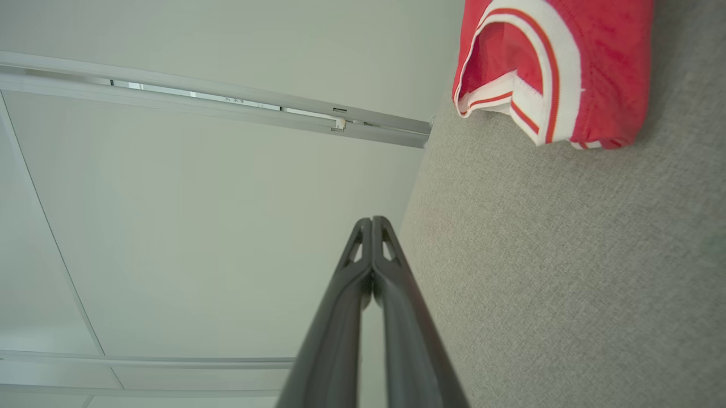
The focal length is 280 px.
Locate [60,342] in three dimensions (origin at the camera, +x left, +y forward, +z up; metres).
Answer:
(0.882, 0.759, -0.409)

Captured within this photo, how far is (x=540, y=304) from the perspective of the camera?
0.629 feet

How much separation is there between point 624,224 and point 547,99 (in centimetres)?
8.2

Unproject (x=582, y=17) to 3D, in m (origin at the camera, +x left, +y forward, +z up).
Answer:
(-0.108, 0.130, 0.091)

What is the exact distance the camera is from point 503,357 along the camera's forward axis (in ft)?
0.718

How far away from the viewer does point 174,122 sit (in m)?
0.538

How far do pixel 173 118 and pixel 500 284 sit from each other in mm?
618

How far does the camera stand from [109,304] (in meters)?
0.717

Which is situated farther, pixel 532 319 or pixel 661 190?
pixel 532 319

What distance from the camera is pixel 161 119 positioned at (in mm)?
532

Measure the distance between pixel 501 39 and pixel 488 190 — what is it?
13.1 cm

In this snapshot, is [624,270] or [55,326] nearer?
[624,270]

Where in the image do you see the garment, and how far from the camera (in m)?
[556, 68], 0.138 m

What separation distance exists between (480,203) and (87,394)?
1341 mm

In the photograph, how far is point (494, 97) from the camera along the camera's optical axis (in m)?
0.215

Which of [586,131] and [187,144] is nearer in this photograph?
[586,131]

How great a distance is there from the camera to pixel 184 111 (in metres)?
0.530

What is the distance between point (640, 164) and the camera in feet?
0.471
